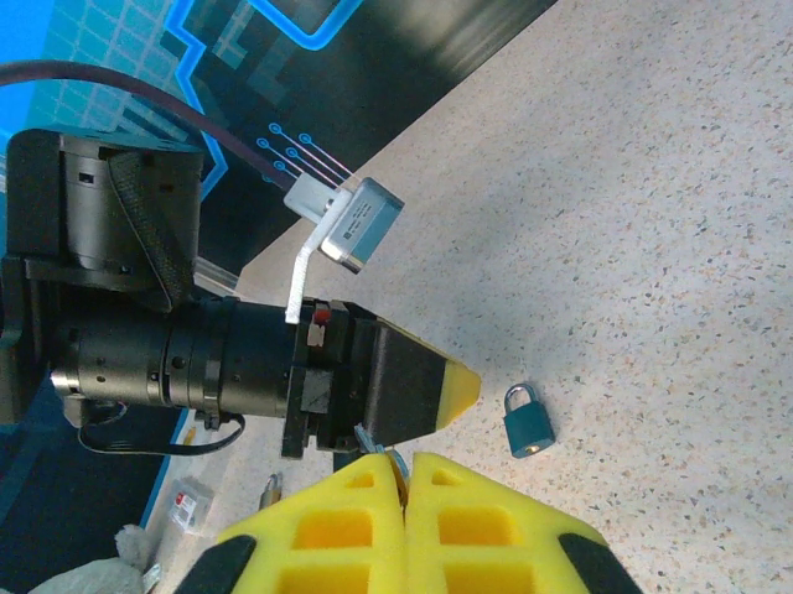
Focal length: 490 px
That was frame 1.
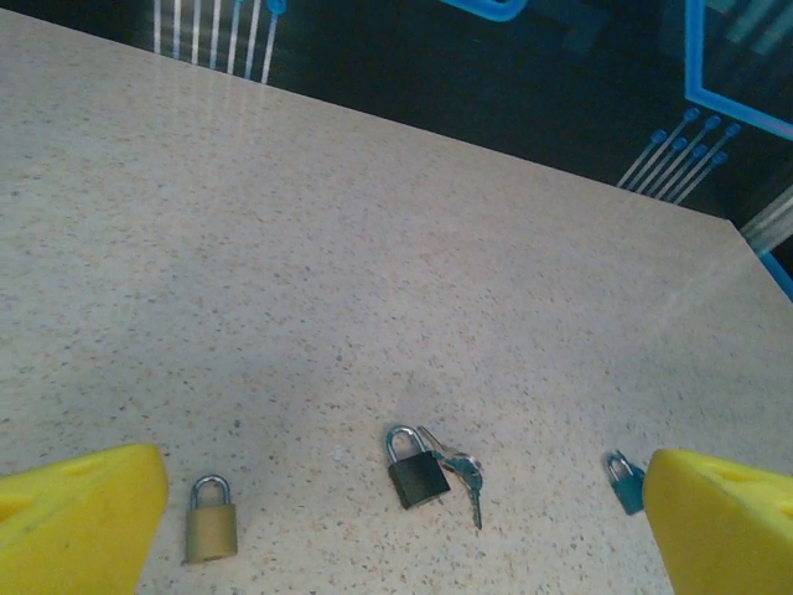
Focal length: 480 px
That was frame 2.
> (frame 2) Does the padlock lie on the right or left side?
left
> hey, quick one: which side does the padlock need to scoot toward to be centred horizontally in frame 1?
left
